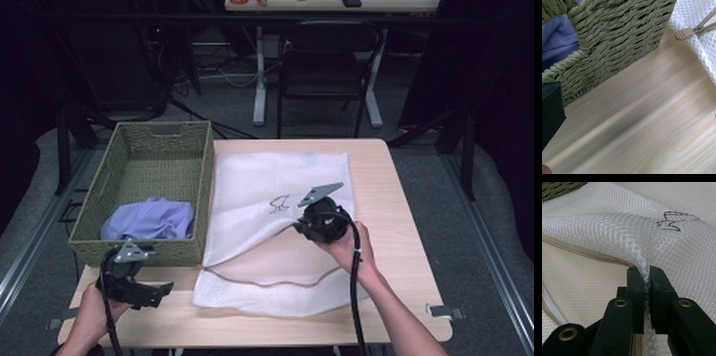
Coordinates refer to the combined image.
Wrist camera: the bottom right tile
### am i right that point column 559, row 265 is further from camera than point column 648, row 272
yep

### Please report the distance between the lens and point column 630, row 280. (Unit: millimetres)
88 mm

### Can you tell me which is farther away, point column 682, row 196 or point column 659, row 304?
point column 682, row 196

